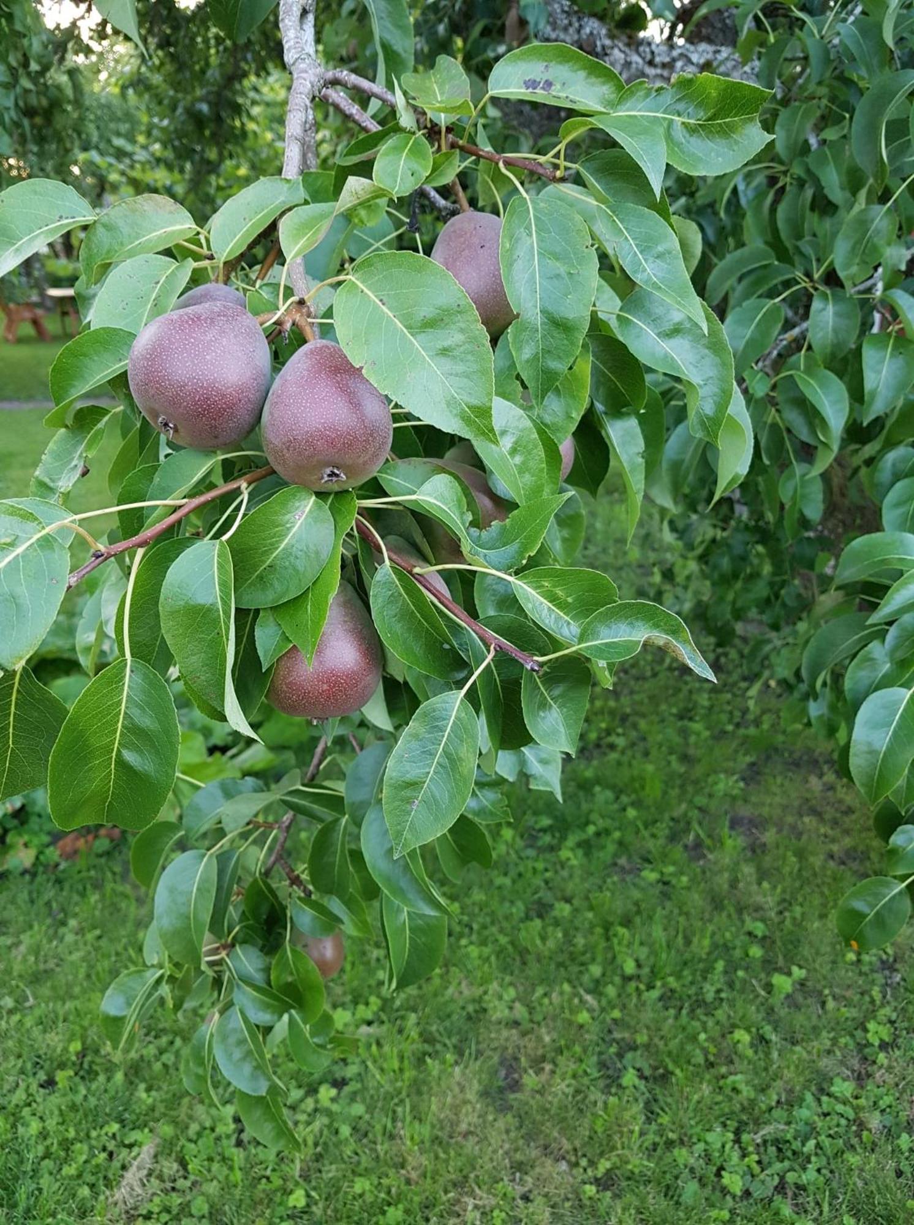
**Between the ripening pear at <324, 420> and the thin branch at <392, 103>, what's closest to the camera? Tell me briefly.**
The ripening pear is nearer the lens.

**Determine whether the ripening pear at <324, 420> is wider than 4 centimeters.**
Yes

